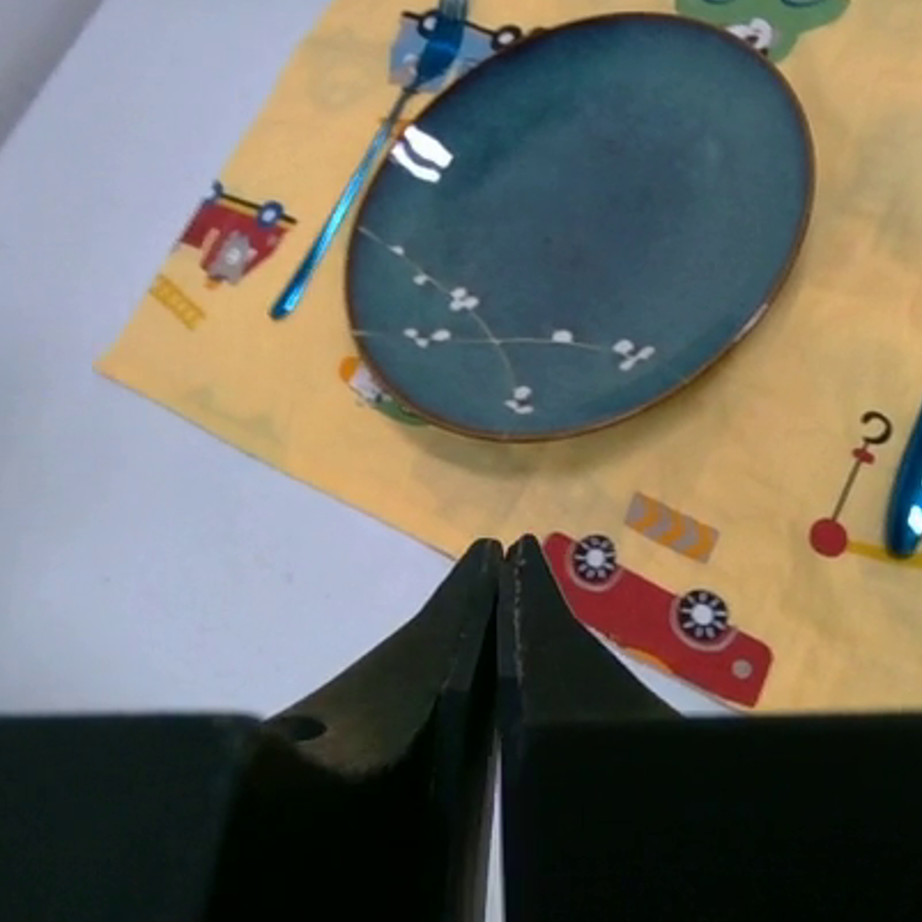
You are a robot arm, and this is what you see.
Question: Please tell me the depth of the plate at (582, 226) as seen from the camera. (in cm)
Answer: 40.8 centimeters

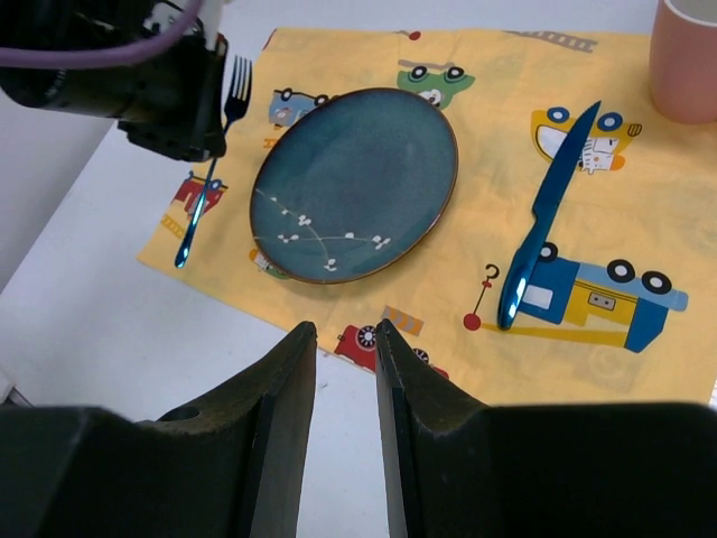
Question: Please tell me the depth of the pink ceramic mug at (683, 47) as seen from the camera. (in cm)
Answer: 28.1 centimeters

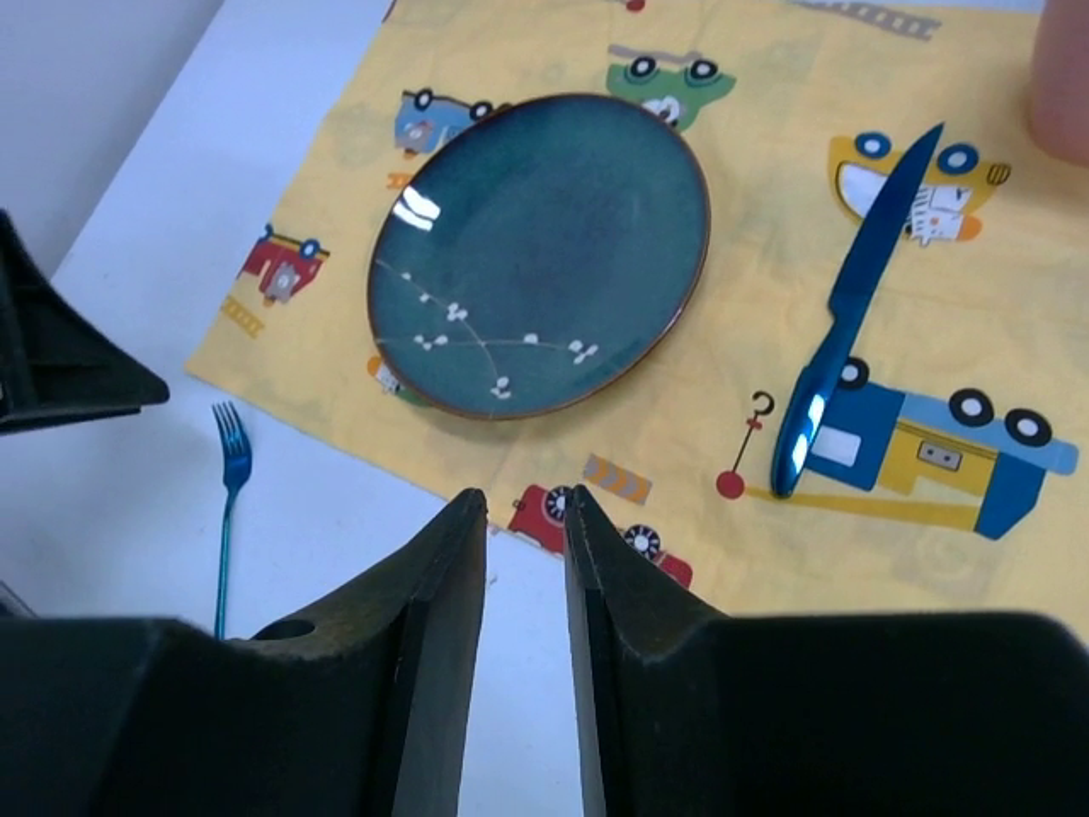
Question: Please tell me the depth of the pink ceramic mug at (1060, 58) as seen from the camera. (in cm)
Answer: 27.9 centimeters

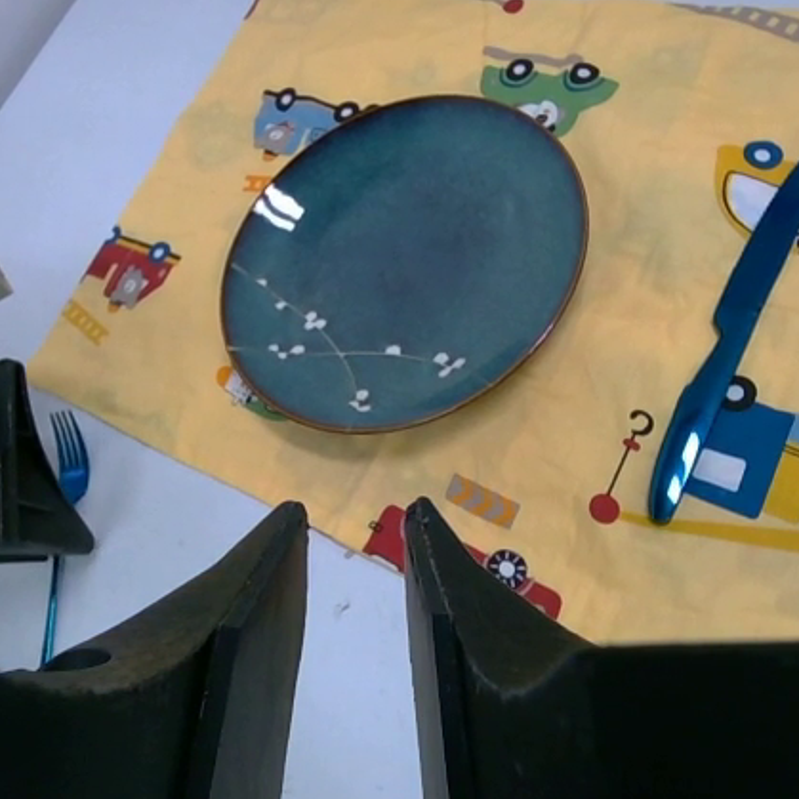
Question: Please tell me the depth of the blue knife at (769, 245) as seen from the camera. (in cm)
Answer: 35.6 centimeters

